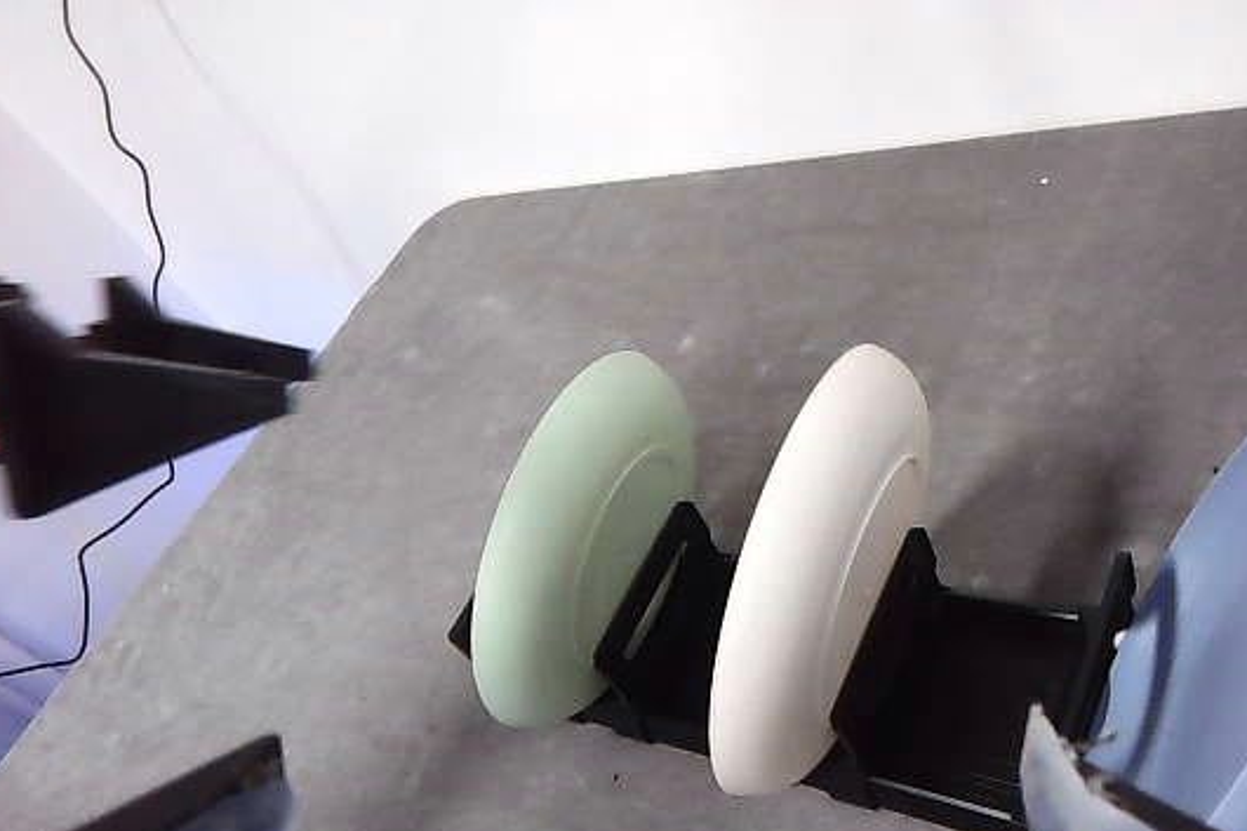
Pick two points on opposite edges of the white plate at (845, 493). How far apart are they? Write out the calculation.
Physical size ≈ 18.1 cm
Edges: (729, 789), (898, 362)
Size in the image = √((898 − 729)² + (789 − 362)²) = 459 px
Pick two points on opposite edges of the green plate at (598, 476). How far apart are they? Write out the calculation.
Physical size ≈ 18.2 cm
Edges: (497, 719), (653, 363)
Size in the image = √((653 − 497)² + (719 − 363)²) = 389 px
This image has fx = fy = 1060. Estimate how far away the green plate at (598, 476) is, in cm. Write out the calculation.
Depth = focal length × physical size / size in the image = 1060 × 18.2 / 389 = 49.6 cm
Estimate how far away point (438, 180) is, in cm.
109.8
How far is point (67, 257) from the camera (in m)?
1.368
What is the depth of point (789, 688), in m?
0.385
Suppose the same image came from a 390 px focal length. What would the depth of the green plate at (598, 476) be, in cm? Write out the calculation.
Depth = focal length × physical size / size in the image = 390 × 18.2 / 389 = 18.2 cm
